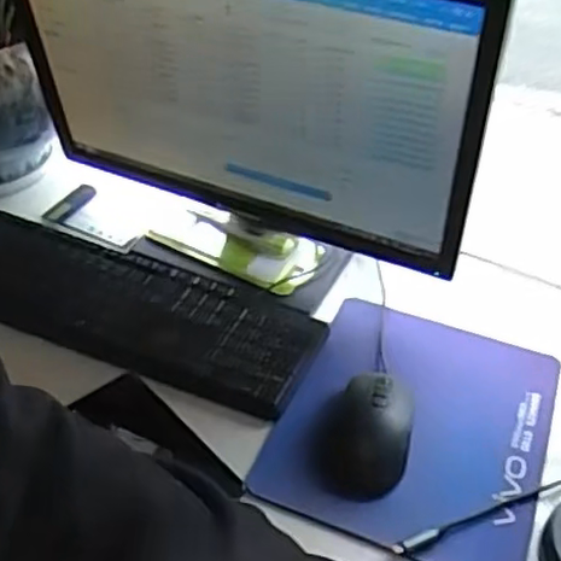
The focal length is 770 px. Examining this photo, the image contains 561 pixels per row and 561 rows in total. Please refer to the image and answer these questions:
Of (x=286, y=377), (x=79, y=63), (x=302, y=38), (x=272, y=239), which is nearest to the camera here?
(x=302, y=38)

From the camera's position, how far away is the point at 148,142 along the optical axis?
2.518 ft

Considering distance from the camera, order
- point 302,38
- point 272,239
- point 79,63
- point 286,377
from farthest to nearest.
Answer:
point 272,239
point 79,63
point 286,377
point 302,38

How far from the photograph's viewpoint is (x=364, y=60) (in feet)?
1.888

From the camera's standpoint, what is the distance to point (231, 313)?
721mm

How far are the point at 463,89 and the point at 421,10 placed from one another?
7.2 cm

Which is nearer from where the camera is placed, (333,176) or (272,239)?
(333,176)

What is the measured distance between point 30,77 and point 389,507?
0.545 m

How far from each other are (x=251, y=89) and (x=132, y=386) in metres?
0.273

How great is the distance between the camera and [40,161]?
0.889m

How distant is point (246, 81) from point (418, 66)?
152 millimetres

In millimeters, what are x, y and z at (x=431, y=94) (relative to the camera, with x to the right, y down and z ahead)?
(111, -137, 577)

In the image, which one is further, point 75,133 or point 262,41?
point 75,133

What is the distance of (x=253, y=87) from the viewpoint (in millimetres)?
648

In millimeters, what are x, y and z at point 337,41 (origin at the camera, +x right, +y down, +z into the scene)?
(42, -176, 572)

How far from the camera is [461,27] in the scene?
522mm

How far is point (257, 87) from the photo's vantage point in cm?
64.6

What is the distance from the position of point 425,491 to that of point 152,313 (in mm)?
292

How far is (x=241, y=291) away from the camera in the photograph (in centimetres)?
74.8

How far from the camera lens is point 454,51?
0.540 m

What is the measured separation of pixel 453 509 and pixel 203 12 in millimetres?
431

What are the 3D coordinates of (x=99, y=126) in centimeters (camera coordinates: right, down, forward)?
(-18.6, -15.9, 78.5)

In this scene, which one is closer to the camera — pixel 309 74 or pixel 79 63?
pixel 309 74
